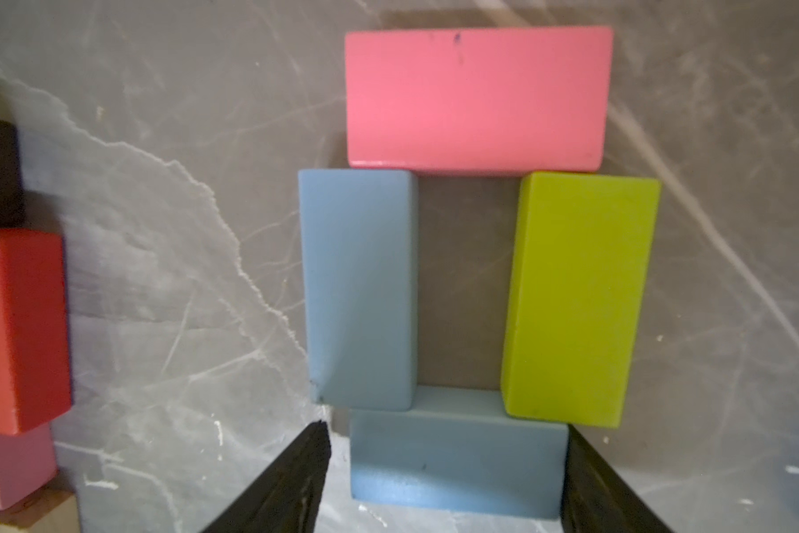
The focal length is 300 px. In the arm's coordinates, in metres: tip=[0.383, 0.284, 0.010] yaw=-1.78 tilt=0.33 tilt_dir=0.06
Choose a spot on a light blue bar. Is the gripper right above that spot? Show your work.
Light blue bar: at (458, 461)
Going straight down, the gripper lands at: (434, 439)
Offset right in the picture ≈ 0.007 m
Offset up in the picture ≈ 0.000 m
Picture right, in the arm's axes = (cos(yaw), sin(yaw)) = (cos(-1.78), sin(-1.78)) = (-0.208, -0.978)
Picture up, in the arm's axes = (-sin(yaw), cos(yaw)) = (0.978, -0.208)
Move = offset right × picture right + offset up × picture up = 0.007 × (-0.208, -0.978) + 0.000 × (0.978, -0.208) = (-0.001, -0.007) m
New position = tip + move = (0.383, 0.284) + (-0.001, -0.007) = (0.382, 0.277) m
Distance to move = √((-0.001)² + (-0.007)²) = 0.007 m
Lined up (within 0.02 m)? 0.007 < 0.02, so yes
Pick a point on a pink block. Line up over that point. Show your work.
Pink block: at (476, 98)
Going straight down, the gripper lands at: (434, 439)
Offset right in the picture ≈ 0.010 m
Offset up in the picture ≈ 0.090 m
Picture right, in the arm's axes = (cos(yaw), sin(yaw)) = (cos(-1.78), sin(-1.78)) = (-0.208, -0.978)
Picture up, in the arm's axes = (-sin(yaw), cos(yaw)) = (0.978, -0.208)
Move = offset right × picture right + offset up × picture up = 0.010 × (-0.208, -0.978) + 0.090 × (0.978, -0.208) = (0.086, -0.028) m
New position = tip + move = (0.383, 0.284) + (0.086, -0.028) = (0.469, 0.256) m
Distance to move = √(0.086² + (-0.028)²) = 0.090 m
Already lined up (within 0.02 m)? 0.090 ≥ 0.02, so no
